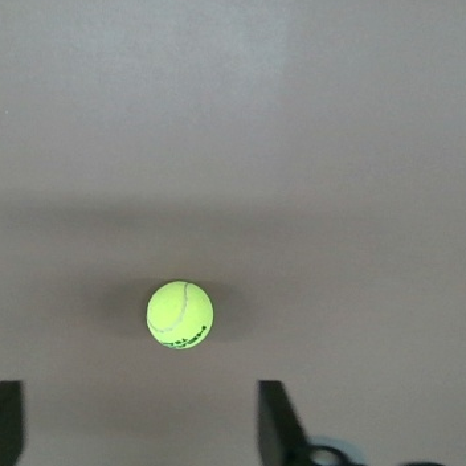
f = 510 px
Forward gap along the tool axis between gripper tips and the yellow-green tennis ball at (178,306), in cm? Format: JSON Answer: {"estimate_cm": 35.2}
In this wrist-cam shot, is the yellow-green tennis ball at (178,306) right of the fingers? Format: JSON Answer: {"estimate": true}
